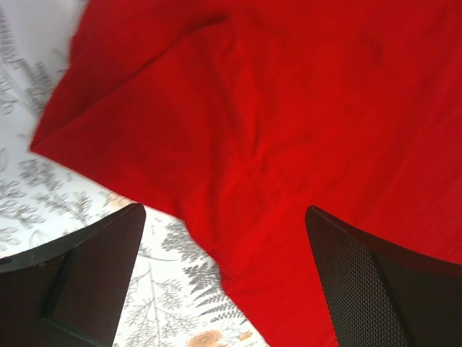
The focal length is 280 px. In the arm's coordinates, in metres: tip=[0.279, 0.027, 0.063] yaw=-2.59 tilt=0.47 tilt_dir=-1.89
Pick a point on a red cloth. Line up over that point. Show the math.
Red cloth: at (232, 115)
Going straight down, the gripper lands at: (200, 171)
Offset right in the picture ≈ 0.021 m
Offset up in the picture ≈ 0.035 m
Picture right, in the arm's axes = (cos(yaw), sin(yaw)) = (cos(-2.59), sin(-2.59)) = (-0.852, -0.524)
Picture up, in the arm's axes = (-sin(yaw), cos(yaw)) = (0.524, -0.852)
Move = offset right × picture right + offset up × picture up = 0.021 × (-0.852, -0.524) + 0.035 × (0.524, -0.852) = (0.000, -0.041) m
Goal = tip + move = (0.279, 0.027) + (0.000, -0.041) = (0.279, -0.014) m
Length of the move = √(0.000² + (-0.041)²) = 0.041 m
Lined up to begin with (within 0.02 m)? 0.041 ≥ 0.02, so no
